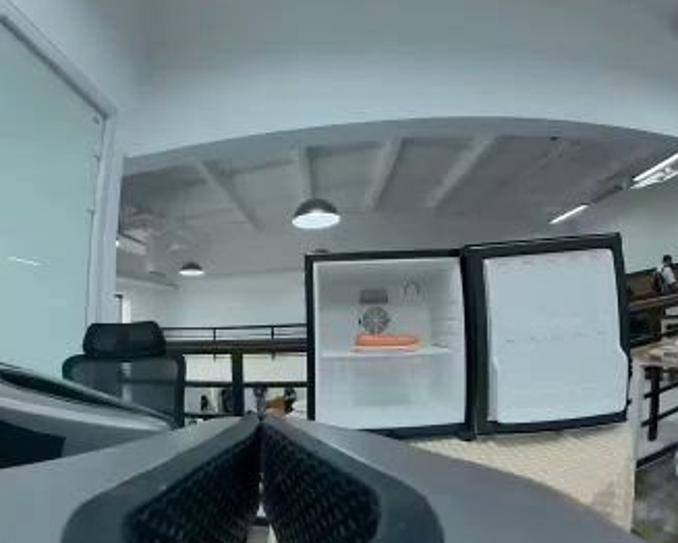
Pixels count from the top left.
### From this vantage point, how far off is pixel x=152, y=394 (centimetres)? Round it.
Close to 111 cm.

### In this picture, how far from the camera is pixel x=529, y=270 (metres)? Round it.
That's 0.74 m.

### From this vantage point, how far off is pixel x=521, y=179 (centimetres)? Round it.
Looks like 410 cm.

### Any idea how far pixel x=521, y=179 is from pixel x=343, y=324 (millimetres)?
Looks like 4250 mm.

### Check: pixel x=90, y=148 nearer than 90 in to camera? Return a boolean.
true

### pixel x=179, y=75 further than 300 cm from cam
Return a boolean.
false

